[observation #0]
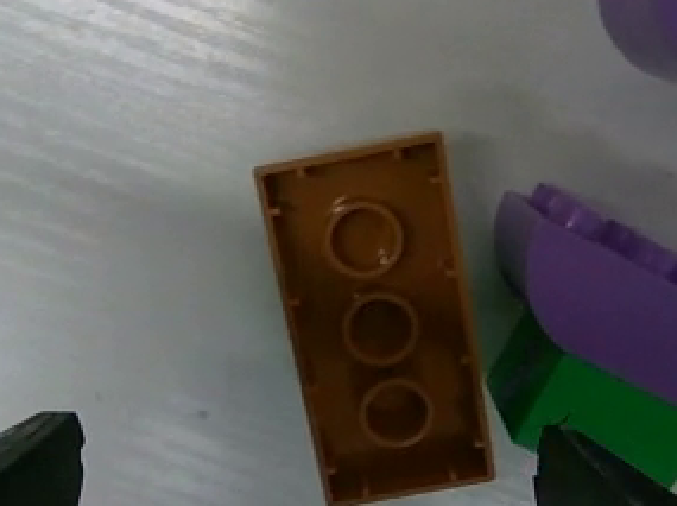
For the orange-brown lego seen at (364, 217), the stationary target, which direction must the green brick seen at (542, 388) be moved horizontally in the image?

left

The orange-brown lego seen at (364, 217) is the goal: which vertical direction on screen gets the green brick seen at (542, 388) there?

up

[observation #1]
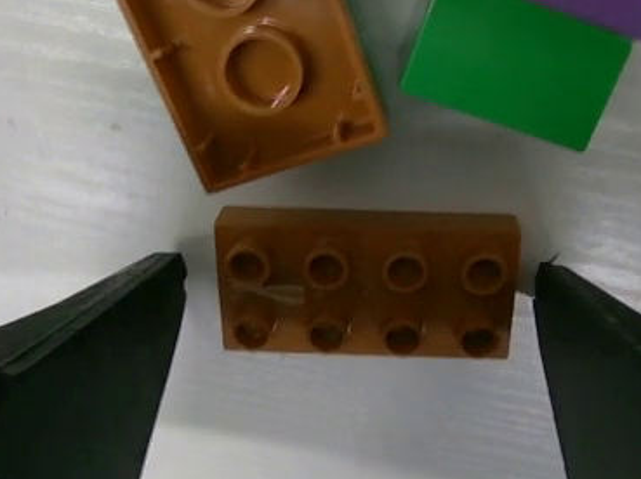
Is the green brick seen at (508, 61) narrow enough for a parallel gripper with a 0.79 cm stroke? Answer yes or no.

no

